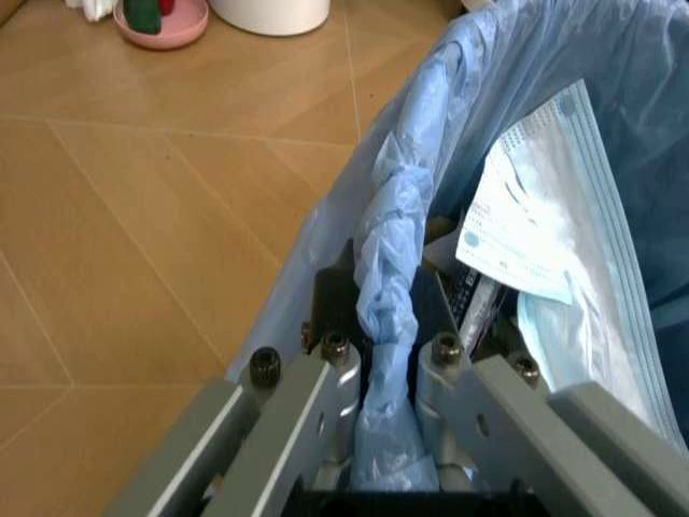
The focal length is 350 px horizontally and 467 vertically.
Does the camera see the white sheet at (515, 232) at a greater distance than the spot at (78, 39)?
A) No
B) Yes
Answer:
A
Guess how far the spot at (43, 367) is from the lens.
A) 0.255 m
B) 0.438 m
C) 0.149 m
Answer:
B
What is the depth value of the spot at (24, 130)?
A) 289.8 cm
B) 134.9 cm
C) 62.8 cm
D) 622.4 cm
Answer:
C
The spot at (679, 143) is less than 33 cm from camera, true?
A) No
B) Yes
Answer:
B
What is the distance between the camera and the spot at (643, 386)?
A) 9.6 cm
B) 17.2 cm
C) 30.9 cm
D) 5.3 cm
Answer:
B
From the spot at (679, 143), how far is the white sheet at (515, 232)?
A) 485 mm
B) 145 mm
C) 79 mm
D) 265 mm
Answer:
C
